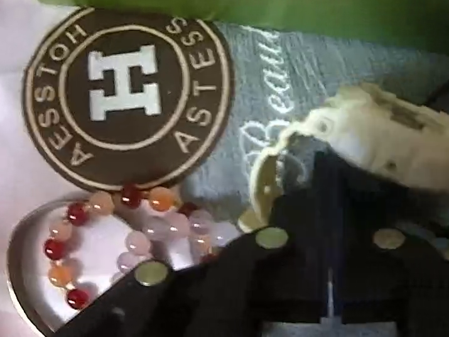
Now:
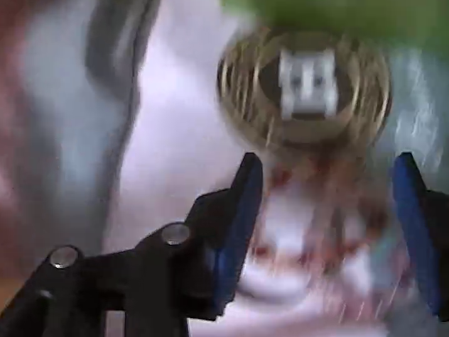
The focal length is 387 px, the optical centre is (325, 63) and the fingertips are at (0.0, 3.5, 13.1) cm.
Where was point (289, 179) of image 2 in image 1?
[99, 204]
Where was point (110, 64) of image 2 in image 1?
out of view
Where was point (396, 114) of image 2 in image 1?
[242, 107]
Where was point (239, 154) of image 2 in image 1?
[47, 175]
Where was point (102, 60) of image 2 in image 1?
out of view
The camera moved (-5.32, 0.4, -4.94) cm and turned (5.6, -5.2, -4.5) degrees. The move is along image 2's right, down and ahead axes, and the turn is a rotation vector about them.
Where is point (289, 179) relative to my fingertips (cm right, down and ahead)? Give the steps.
Match in image 1: (99, 204)
Lens distortion: too large to triangulate
Depth by eye ≈ 15.6 cm
Right of the camera = (x − centre x) × depth / focal length = (289 − 325) × 15.6 / 387 = -1.5 cm
Down from the camera = (y − centre y) × depth / focal length = (179 − 63) × 15.6 / 387 = 4.7 cm
Offset = (right, down, depth) − fingertips = (-1.5, 4.7, 15.6) − (0.0, 3.5, 13.1) = (-1.5, 1.2, 2.5) cm
Is that point where the fingertips would close? no
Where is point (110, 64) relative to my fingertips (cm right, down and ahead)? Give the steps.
Match in image 1: out of view, so can't triangulate
Depth by eye ≈ 15.1 cm
Right of the camera ≈ -9.4 cm
Down from the camera ≈ 0.0 cm
Offset = (right, down, depth) − fingertips = (-9.4, 0.0, 15.1) − (0.0, 3.5, 13.1) = (-9.4, -3.5, 2.0) cm
Is that point where the fingertips would close? no
